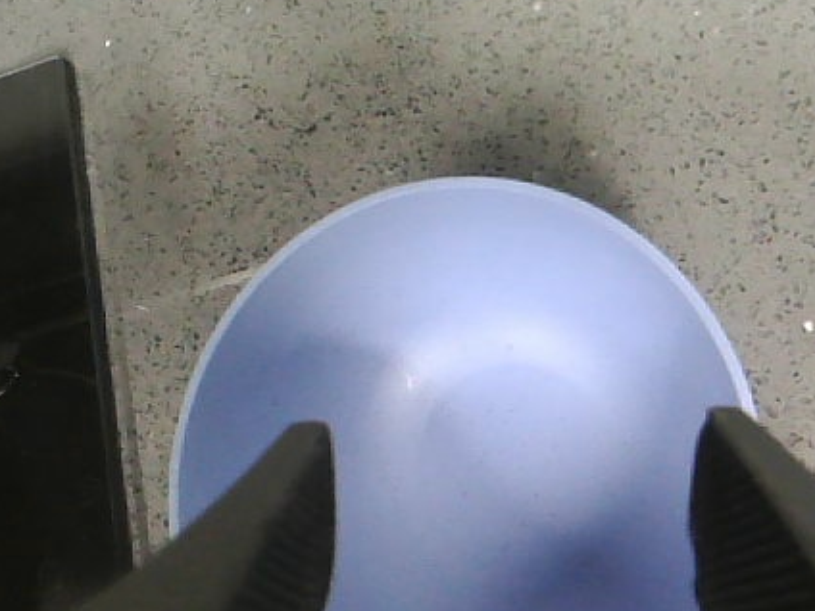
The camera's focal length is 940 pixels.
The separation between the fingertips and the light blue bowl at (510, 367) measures 18.3 centimetres.
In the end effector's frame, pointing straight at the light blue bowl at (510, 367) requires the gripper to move down.
